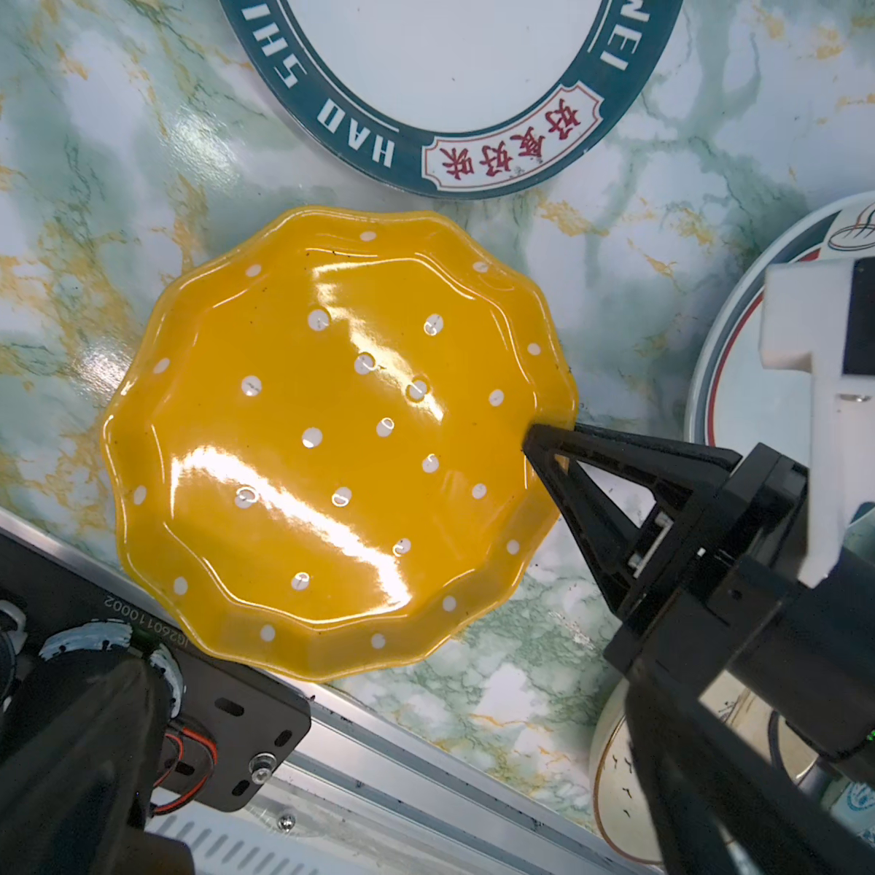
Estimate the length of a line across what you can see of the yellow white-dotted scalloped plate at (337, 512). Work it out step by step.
Physical span ~ 19.3 cm
Edges: (291, 675), (377, 214)
Apparent span = sqrt((377 - 291)**2 + (675 - 214)**2) = 469 px
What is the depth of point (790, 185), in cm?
24.2
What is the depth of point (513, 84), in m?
0.200
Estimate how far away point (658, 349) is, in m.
0.251
